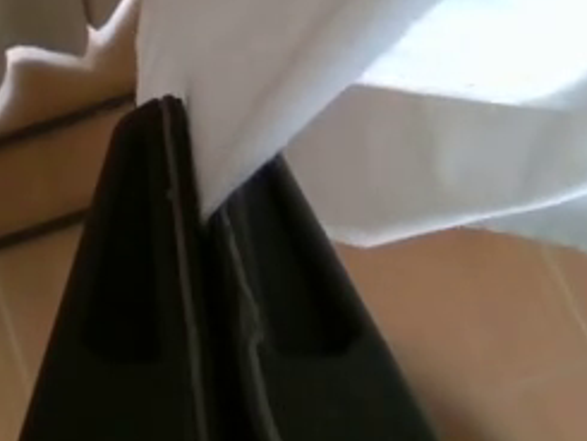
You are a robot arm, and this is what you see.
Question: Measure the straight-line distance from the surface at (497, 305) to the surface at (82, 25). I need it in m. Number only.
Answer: 0.77

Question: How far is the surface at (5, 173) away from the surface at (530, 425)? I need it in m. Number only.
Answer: 0.88

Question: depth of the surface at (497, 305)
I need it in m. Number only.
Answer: 1.29

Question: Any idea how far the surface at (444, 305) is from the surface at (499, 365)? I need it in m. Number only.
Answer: 0.11

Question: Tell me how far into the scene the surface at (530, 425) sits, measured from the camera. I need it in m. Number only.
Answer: 1.26

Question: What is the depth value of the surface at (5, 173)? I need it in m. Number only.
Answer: 1.22

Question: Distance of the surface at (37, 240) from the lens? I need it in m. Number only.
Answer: 1.21

